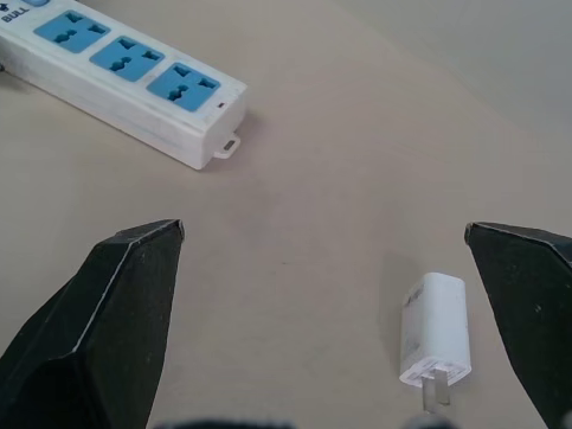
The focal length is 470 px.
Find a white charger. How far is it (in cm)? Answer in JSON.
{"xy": [435, 354], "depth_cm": 21.2}
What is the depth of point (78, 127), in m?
0.29
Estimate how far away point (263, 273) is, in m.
0.26
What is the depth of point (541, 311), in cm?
7.6
